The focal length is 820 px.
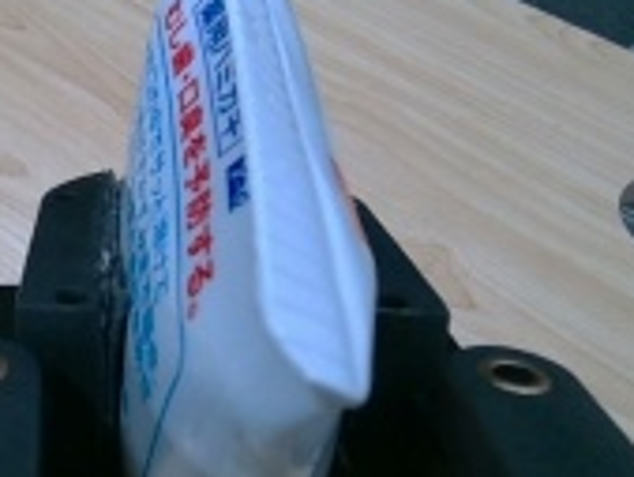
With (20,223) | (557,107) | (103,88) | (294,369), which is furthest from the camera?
(557,107)

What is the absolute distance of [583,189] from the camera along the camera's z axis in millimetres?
349

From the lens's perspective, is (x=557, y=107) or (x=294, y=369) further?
(x=557, y=107)

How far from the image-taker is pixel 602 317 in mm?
312

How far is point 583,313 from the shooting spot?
312 millimetres

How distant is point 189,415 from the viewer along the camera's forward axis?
0.229 feet

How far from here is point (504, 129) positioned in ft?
1.191

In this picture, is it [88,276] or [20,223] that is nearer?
[88,276]

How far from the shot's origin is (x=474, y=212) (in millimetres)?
332

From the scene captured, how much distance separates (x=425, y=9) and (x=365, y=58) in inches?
1.93

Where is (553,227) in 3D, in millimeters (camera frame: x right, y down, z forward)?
(86, -5, 334)

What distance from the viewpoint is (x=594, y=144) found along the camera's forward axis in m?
0.366

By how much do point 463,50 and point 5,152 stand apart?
211 millimetres

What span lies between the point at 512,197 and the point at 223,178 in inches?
11.00

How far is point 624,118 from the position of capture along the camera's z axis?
378 millimetres

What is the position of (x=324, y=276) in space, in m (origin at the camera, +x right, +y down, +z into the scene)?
(0.000, 0.003, 0.068)

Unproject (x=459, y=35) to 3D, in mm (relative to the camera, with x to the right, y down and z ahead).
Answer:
(63, -94, 397)

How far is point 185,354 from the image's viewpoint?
7.0 cm

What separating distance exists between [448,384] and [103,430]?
3.3cm

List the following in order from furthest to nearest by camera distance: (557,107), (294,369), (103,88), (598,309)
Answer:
(557,107)
(103,88)
(598,309)
(294,369)

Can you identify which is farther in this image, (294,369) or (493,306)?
(493,306)

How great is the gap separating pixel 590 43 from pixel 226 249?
0.373m

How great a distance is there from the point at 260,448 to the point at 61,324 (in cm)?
2.3
